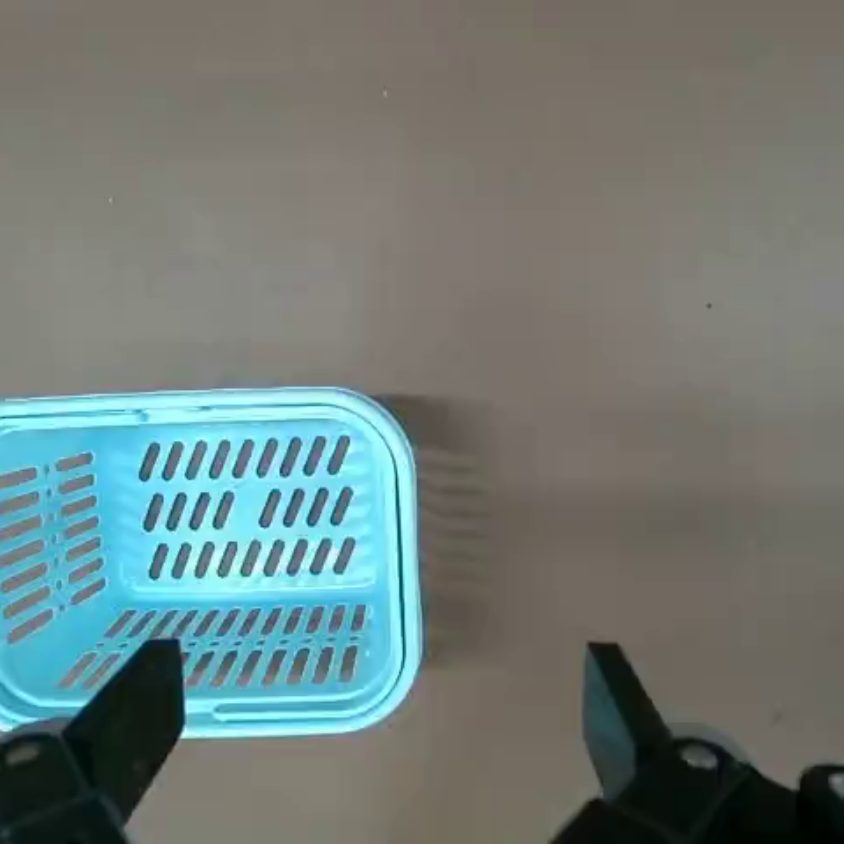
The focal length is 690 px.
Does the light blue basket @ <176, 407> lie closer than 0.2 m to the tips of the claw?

no

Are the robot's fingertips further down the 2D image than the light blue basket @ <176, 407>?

yes

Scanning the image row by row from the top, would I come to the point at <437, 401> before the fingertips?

yes

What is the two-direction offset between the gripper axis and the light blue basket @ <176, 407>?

left: 0.155 m, then up: 0.030 m

